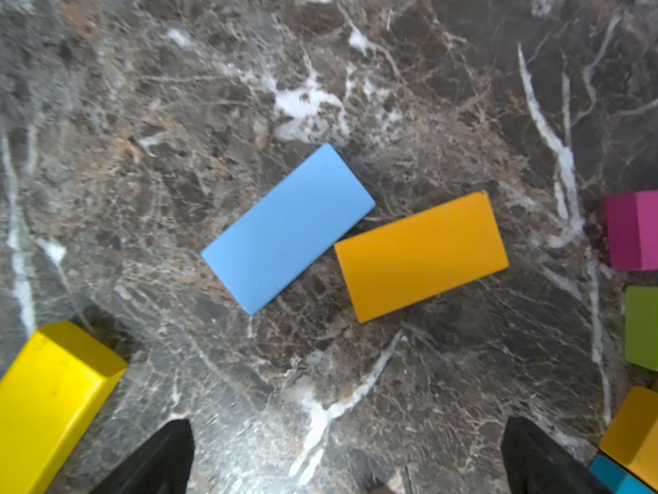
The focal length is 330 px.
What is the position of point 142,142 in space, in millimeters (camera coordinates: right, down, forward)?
(-74, -39, 136)

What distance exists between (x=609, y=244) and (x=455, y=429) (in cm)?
9.8

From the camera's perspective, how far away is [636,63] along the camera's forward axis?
138 millimetres

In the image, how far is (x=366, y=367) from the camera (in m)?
0.136

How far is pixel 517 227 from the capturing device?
137mm

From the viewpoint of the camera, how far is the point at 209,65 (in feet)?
0.448

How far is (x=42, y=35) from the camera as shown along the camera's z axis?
0.136 m

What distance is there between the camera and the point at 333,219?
0.400 feet

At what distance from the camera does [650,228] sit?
0.401 ft

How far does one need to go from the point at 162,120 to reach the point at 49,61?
0.161 ft

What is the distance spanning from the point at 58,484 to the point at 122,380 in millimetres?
44

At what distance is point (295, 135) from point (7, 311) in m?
0.130

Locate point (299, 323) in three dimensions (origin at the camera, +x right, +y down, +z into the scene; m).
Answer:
(-0.012, 0.029, 0.136)

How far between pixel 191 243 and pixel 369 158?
0.079m

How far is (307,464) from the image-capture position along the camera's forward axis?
5.31 inches

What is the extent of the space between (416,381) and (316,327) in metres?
0.046

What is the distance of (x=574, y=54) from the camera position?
13.8cm

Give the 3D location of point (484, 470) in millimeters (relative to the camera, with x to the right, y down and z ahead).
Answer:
(65, 86, 135)
